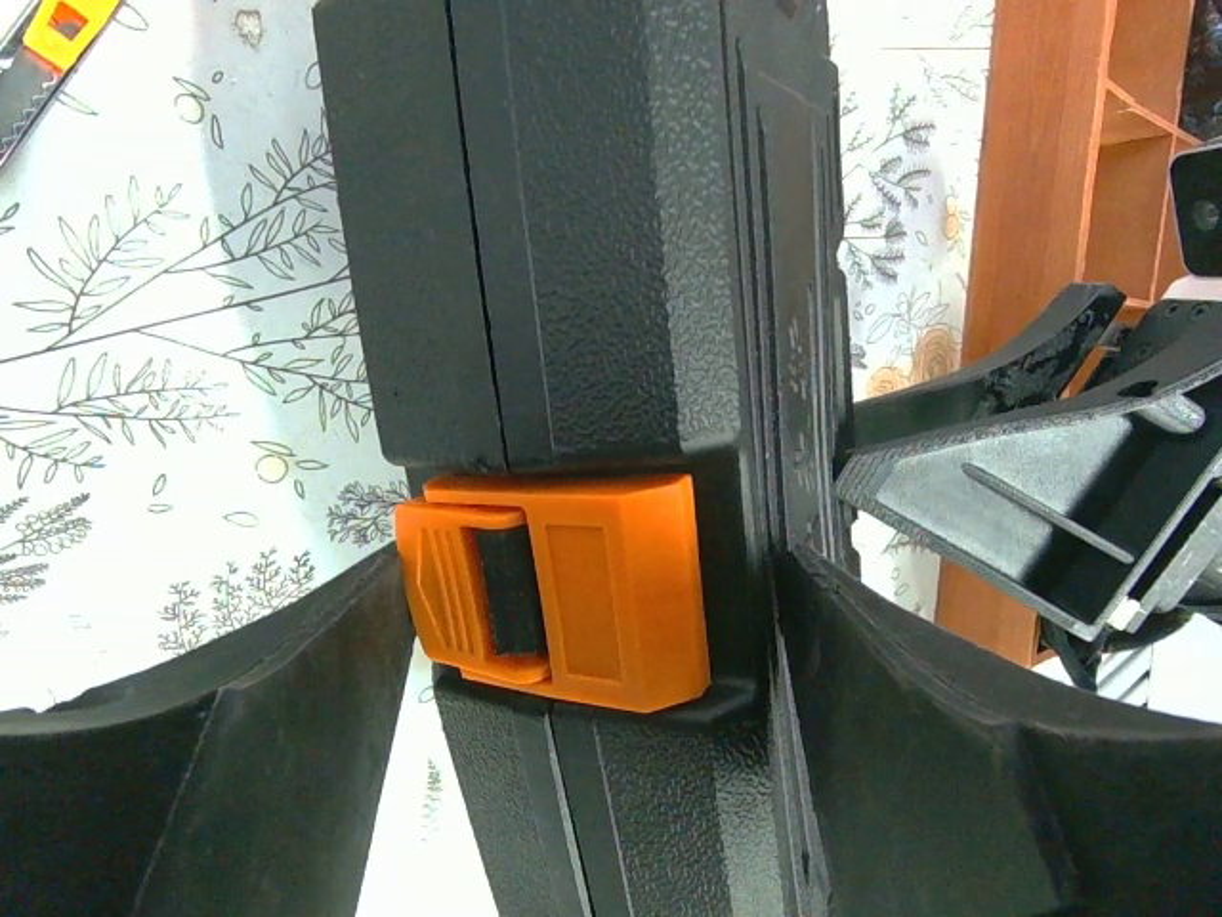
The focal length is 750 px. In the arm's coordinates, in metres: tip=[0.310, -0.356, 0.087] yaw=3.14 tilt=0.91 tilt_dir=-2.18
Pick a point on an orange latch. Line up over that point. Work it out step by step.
Orange latch: pixel (556, 595)
Going straight down, the gripper lands at: (597, 561)
Gap right in the image ≈ -0.025 m
Gap up in the image ≈ 0.004 m
Image right, in the arm's axes = (cos(yaw), sin(yaw)) = (cos(3.14), sin(3.14)) = (-1.000, 0.002)
Image up, in the arm's axes = (-sin(yaw), cos(yaw)) = (-0.002, -1.000)
Move = gap right × image right + gap up × image up = -0.025 × (-1.000, 0.002) + 0.004 × (-0.002, -1.000) = (0.025, -0.004) m
Goal = tip + move = (0.310, -0.356) + (0.025, -0.004) = (0.335, -0.360) m
Length of the move = √(0.025² + (-0.004)²) = 0.025 m
Lined up before moving (within 0.02 m)? 0.025 ≥ 0.02, so no
